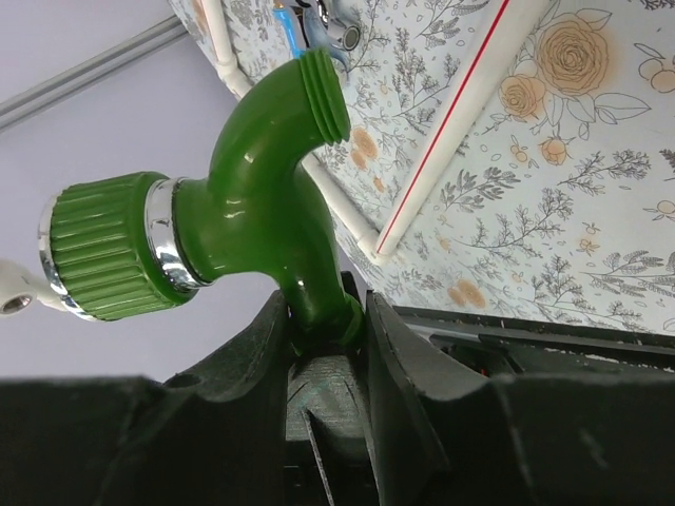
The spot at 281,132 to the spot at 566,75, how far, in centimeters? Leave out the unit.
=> 19.1
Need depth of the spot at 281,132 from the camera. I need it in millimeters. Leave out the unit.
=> 88
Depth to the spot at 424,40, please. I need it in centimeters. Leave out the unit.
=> 27.9
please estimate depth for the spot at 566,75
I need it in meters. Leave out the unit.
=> 0.210
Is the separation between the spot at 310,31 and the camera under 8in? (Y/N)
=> N
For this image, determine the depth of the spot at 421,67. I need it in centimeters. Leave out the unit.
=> 29.9
